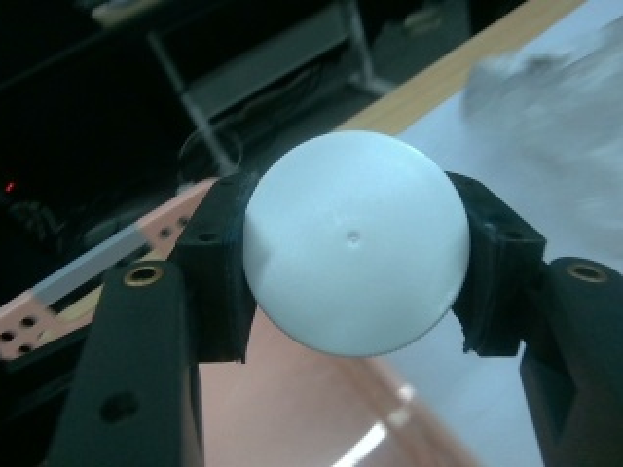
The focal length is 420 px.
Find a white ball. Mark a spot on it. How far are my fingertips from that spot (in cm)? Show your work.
Where the fingertips would meet: at (340, 216), depth ≈ 10.8 cm
White ball: at (357, 234), depth ≈ 9.0 cm
Forward = object depth - fingertip depth = 9.0 - 10.8 = -1.8 cm
Right of the fingertips ≈ 0.3 cm
Down from the fingertips ≈ 0.5 cm
Distance = √(forward² + right² + down²) = √((-1.8)² + 0.3² + 0.5²) = 1.9 cm
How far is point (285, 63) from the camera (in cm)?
173.5
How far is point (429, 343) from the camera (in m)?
0.256
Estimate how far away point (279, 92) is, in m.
2.063
